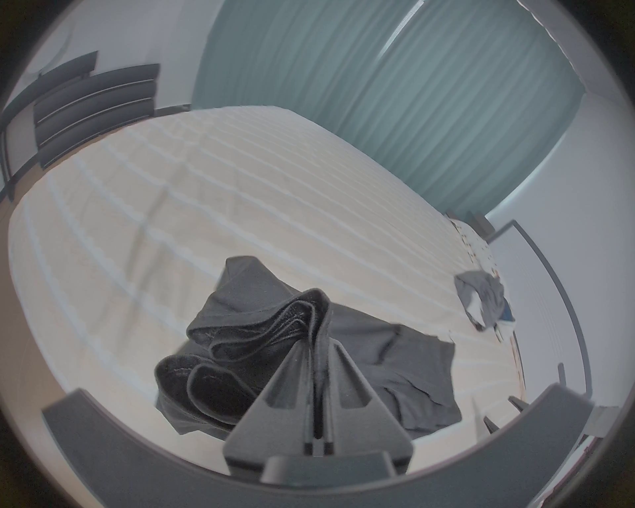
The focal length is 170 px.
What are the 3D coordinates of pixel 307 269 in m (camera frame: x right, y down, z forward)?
(-0.014, 0.024, 0.268)

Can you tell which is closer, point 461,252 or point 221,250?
point 221,250

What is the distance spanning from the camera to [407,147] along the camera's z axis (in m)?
1.170

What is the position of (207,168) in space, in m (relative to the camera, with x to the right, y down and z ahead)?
(-0.223, -0.176, 0.293)

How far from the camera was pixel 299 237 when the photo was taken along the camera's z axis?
298 mm

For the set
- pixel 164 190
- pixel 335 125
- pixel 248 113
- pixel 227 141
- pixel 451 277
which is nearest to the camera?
pixel 164 190

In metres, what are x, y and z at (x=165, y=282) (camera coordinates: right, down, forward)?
(-0.176, 0.033, 0.159)

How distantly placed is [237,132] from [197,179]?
0.296 m

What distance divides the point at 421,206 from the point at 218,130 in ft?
3.436

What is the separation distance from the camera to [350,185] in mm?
548

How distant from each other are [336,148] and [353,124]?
0.678 m

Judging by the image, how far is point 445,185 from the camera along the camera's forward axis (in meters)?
1.265

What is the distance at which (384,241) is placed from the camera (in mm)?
429

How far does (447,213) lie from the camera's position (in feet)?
4.643

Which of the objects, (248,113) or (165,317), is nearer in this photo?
(165,317)

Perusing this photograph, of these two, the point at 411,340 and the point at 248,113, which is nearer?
the point at 411,340

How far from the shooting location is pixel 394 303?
31.1cm

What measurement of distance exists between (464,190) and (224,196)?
6.116 feet

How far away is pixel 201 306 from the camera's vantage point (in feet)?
0.551

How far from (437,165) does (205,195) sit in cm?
166.7

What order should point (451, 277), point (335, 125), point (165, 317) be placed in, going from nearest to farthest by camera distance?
point (165, 317)
point (451, 277)
point (335, 125)

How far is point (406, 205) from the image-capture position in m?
0.747

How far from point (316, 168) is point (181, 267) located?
0.467m
